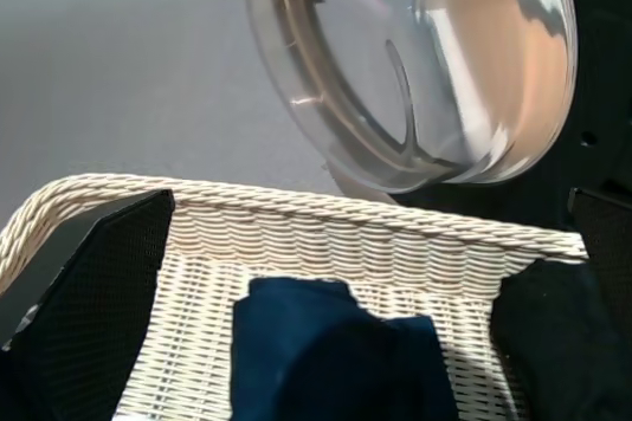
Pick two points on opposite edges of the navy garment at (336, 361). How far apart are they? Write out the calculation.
True size ≈ 12.7 cm
Edge pixels: (232, 361), (443, 361)
Size in pixels = 443 - 232 = 211 px
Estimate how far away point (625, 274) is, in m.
0.090
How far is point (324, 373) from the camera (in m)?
0.253
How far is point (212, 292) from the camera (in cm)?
32.5
